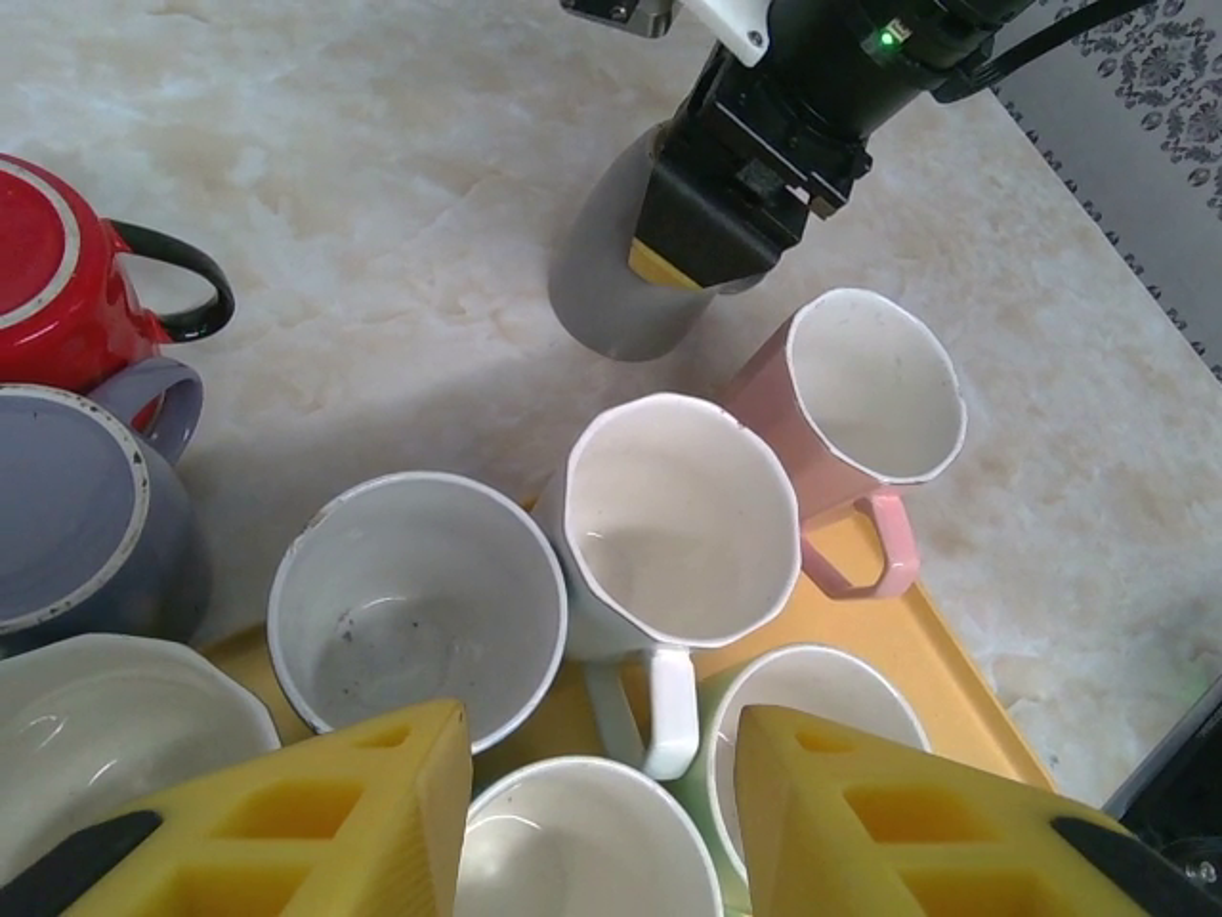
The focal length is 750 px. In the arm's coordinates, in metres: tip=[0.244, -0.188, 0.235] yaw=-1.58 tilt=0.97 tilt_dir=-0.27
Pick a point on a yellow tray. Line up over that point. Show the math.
Yellow tray: pixel (902, 635)
Where the gripper would land: (400, 805)
Gap right in the picture ~ 0.238 m
Gap up in the picture ~ 0.081 m
Picture right, in the arm's axes = (cos(yaw), sin(yaw)) = (cos(-1.58), sin(-1.58)) = (-0.009, -1.000)
Picture up, in the arm's axes = (-sin(yaw), cos(yaw)) = (1.000, -0.009)
Move = gap right * picture right + gap up * picture up = 0.238 * (-0.009, -1.000) + 0.081 * (1.000, -0.009) = (0.079, -0.239) m
Target = tip + move = (0.244, -0.188) + (0.079, -0.239) = (0.323, -0.427) m
Distance to move = sqrt(0.079**2 + (-0.239)**2) = 0.252 m
Already lined up (within 0.02 m)? 0.252 >= 0.02, so no
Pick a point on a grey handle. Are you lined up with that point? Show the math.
Grey handle: pixel (142, 383)
Where the gripper would land: (400, 805)
Gap right in the picture ~ -0.106 m
Gap up in the picture ~ 0.123 m
Picture right, in the arm's axes = (cos(yaw), sin(yaw)) = (cos(-1.58), sin(-1.58)) = (-0.009, -1.000)
Picture up, in the arm's axes = (-sin(yaw), cos(yaw)) = (1.000, -0.009)
Move = gap right * picture right + gap up * picture up = -0.106 * (-0.009, -1.000) + 0.123 * (1.000, -0.009) = (0.124, 0.105) m
Target = tip + move = (0.244, -0.188) + (0.124, 0.105) = (0.368, -0.083) m
Distance to move = sqrt(0.124**2 + 0.105**2) = 0.162 m
Lined up (within 0.02 m)? 0.162 >= 0.02, so no
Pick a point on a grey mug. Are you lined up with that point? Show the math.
Grey mug: pixel (104, 553)
Where the gripper would land: (400, 805)
Gap right in the picture ~ -0.097 m
Gap up in the picture ~ 0.058 m
Picture right, in the arm's axes = (cos(yaw), sin(yaw)) = (cos(-1.58), sin(-1.58)) = (-0.009, -1.000)
Picture up, in the arm's axes = (-sin(yaw), cos(yaw)) = (1.000, -0.009)
Move = gap right * picture right + gap up * picture up = -0.097 * (-0.009, -1.000) + 0.058 * (1.000, -0.009) = (0.059, 0.096) m
Target = tip + move = (0.244, -0.188) + (0.059, 0.096) = (0.303, -0.092) m
Distance to move = sqrt(0.059**2 + 0.096**2) = 0.113 m
Lined up (within 0.02 m)? 0.113 >= 0.02, so no
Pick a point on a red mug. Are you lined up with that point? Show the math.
Red mug: pixel (73, 323)
Where the gripper would land: (400, 805)
Gap right in the picture ~ -0.126 m
Gap up in the picture ~ 0.133 m
Picture right, in the arm's axes = (cos(yaw), sin(yaw)) = (cos(-1.58), sin(-1.58)) = (-0.009, -1.000)
Picture up, in the arm's axes = (-sin(yaw), cos(yaw)) = (1.000, -0.009)
Move = gap right * picture right + gap up * picture up = -0.126 * (-0.009, -1.000) + 0.133 * (1.000, -0.009) = (0.134, 0.125) m
Target = tip + move = (0.244, -0.188) + (0.134, 0.125) = (0.378, -0.063) m
Distance to move = sqrt(0.134**2 + 0.125**2) = 0.183 m
Lined up (within 0.02 m)? 0.183 >= 0.02, so no
